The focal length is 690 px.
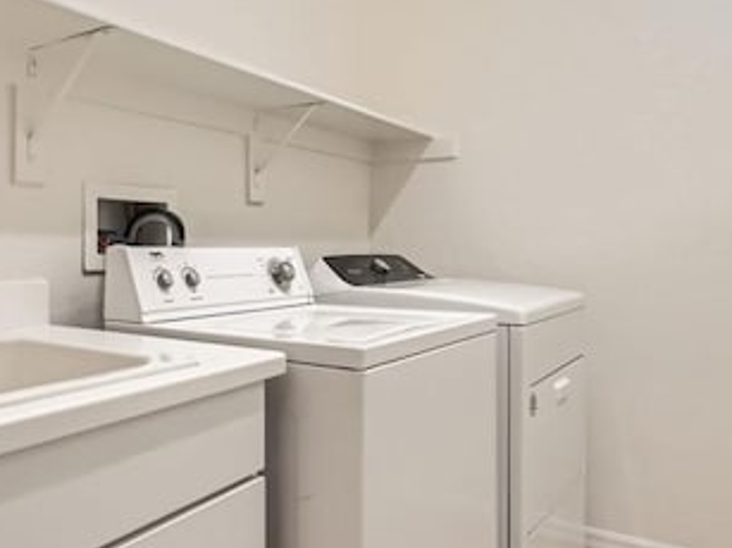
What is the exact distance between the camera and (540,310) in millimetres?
1879

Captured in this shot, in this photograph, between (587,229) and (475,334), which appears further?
(587,229)

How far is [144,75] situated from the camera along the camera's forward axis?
1.61 metres

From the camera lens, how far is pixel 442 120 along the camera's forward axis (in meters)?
2.82

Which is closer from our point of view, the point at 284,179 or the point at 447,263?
the point at 284,179

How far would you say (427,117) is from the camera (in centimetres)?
285

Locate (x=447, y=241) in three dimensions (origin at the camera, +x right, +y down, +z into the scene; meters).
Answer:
(0.29, -0.13, 2.81)

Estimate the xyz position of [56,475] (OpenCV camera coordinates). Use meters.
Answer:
(-0.36, 0.23, 0.75)

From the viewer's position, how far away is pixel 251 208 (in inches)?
84.2

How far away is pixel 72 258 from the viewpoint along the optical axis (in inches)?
58.6

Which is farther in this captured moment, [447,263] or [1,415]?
[447,263]

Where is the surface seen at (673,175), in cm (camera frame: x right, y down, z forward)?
(96, -33, 250)

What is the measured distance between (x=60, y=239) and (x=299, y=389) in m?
0.69

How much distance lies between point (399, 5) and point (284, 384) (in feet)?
7.00

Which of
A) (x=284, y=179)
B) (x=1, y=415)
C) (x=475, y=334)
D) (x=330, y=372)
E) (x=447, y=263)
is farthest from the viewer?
(x=447, y=263)

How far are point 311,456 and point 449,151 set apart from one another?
6.02 ft

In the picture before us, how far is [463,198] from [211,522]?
6.50 feet

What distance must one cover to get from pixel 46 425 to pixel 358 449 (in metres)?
0.56

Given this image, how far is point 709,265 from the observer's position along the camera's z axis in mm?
2463

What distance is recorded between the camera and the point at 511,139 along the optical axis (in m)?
2.71

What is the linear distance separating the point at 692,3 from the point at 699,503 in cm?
160

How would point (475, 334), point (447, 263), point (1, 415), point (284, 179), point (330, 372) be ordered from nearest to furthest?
point (1, 415)
point (330, 372)
point (475, 334)
point (284, 179)
point (447, 263)

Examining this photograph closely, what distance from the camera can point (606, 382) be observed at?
2.59m
